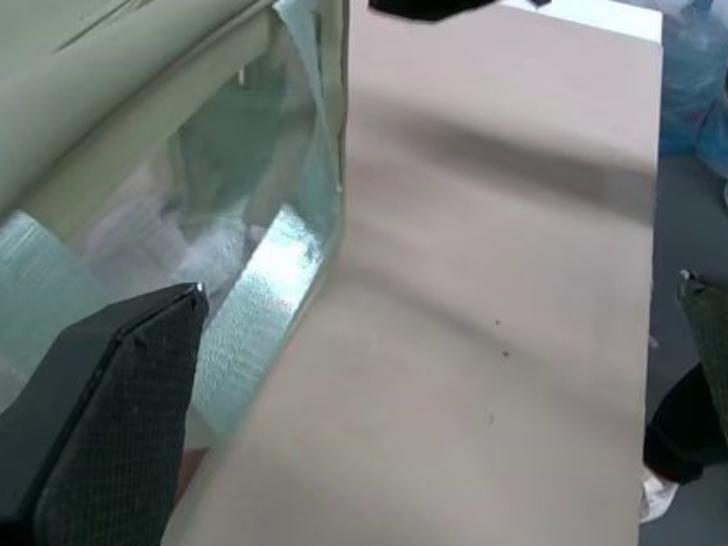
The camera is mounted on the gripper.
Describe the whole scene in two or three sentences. A plain, pale beige surface runs through the middle of the view, with a few tiny dark specks on it and soft shadows across it. On the left is a pale greenish item with a clear, see-through panel and shiny, textured strips along its edges. Dark gripper fingers show at the left and right edges, and a grey floor and some bluish see-through plastic are visible on the right.
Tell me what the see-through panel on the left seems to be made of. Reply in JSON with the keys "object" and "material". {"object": "see-through panel", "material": "clear plastic"}
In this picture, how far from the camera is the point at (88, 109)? 157 mm
